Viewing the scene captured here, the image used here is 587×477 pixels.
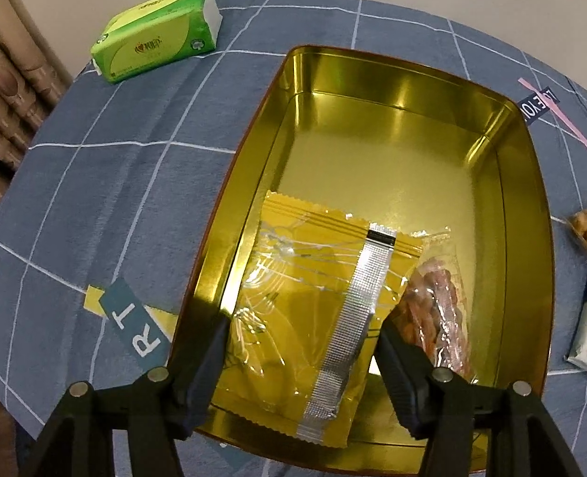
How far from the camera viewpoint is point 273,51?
0.238m

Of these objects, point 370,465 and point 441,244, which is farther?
point 441,244

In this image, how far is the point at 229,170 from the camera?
132mm

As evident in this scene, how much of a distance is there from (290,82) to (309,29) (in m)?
0.136

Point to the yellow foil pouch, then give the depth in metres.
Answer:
(319, 292), 0.110 metres

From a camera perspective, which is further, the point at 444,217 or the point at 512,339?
the point at 444,217

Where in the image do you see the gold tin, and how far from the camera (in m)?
[534, 217], 0.127 m

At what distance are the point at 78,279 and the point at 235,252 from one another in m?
0.128

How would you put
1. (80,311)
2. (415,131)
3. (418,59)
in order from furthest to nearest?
(418,59) → (415,131) → (80,311)

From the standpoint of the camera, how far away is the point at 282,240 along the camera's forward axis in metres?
0.119

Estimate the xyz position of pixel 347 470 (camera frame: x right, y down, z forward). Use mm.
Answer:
(20, 90, 83)

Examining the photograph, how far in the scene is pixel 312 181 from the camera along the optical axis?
0.182m

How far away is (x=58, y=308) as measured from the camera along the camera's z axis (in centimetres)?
16.1

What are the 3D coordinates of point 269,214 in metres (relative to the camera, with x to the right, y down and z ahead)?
(-0.010, -0.011, 0.124)

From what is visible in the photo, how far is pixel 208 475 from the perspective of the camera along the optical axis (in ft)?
0.397

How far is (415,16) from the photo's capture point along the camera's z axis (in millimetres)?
266

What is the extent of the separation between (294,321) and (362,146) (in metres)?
0.135

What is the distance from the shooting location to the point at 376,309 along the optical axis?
10.7 centimetres

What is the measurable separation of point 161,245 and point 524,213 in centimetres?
23.5
